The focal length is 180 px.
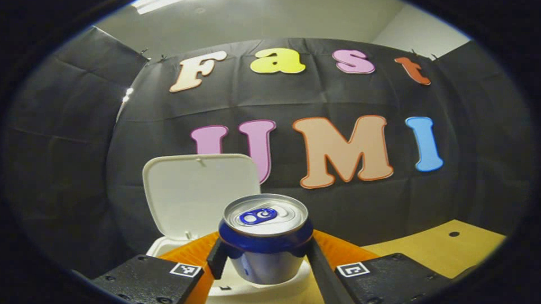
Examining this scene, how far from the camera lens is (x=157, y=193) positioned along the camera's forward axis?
0.226m

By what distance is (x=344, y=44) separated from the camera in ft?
2.201

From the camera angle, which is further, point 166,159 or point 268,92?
point 268,92

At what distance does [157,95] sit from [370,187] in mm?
976

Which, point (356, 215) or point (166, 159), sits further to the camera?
point (356, 215)

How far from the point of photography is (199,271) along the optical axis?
0.068m

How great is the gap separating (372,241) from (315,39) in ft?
3.512

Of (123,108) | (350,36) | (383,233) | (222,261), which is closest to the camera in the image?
(222,261)

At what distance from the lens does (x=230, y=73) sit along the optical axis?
0.660m

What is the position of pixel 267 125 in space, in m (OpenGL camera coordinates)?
(-0.009, 0.099, -0.577)

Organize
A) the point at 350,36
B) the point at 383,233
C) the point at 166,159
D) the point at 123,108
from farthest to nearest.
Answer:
the point at 350,36 > the point at 123,108 > the point at 383,233 > the point at 166,159

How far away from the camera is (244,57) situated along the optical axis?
0.683 meters

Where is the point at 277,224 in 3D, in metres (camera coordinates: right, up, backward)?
(0.004, -0.053, -0.105)

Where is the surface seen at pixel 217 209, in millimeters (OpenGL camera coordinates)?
(-85, -105, -261)

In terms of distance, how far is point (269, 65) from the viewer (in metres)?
0.661

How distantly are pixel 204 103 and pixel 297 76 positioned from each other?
1.244ft

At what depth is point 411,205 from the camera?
1.598 ft

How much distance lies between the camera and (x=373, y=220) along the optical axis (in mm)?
525

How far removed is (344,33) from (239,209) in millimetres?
1145

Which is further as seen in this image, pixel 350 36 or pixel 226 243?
pixel 350 36

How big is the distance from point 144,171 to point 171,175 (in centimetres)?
4.6

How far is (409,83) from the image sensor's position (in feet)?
1.690

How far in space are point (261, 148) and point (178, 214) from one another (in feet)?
1.240
